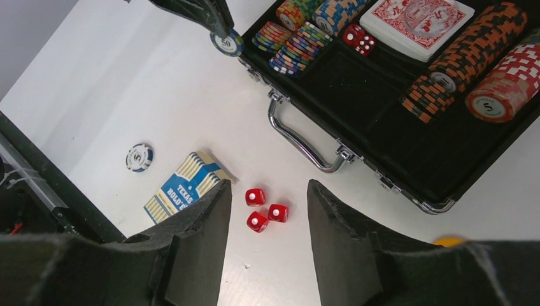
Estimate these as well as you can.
you're the gripper. is the handle at (328, 168) less than 36 cm from your fingertips? -> yes
